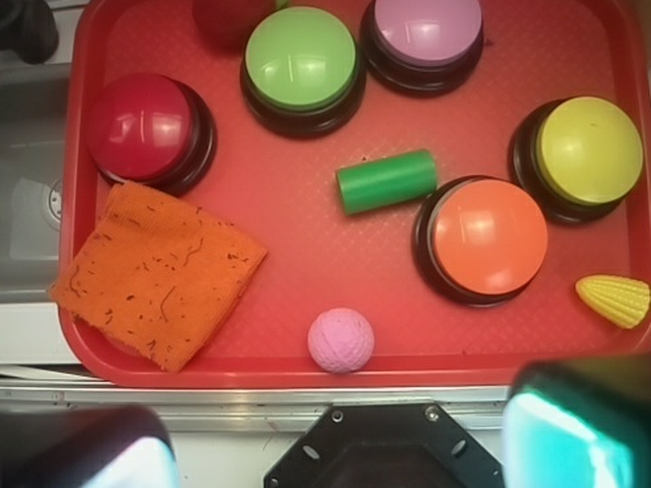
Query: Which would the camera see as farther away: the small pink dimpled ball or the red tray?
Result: the red tray
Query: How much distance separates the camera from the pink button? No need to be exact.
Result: approx. 0.27 metres
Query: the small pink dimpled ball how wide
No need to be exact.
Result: approx. 0.04 metres
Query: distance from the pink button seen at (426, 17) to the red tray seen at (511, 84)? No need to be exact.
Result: approx. 0.08 metres
